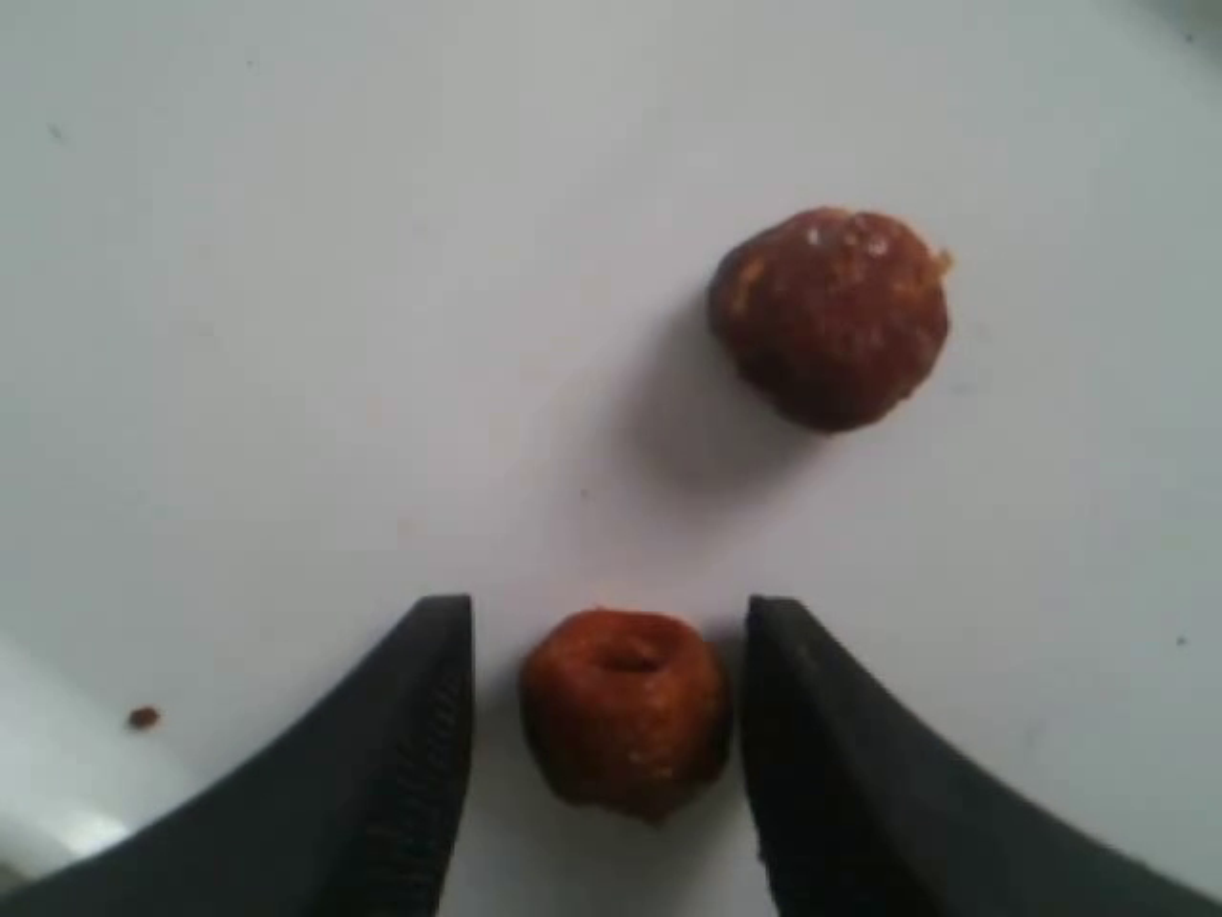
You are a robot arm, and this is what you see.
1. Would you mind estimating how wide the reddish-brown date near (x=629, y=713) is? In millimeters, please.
26 mm
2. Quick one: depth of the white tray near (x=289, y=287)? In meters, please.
0.126 m
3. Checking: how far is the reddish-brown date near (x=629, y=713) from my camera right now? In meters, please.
0.108 m
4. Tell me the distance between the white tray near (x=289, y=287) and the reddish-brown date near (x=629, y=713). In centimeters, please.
7.1 cm
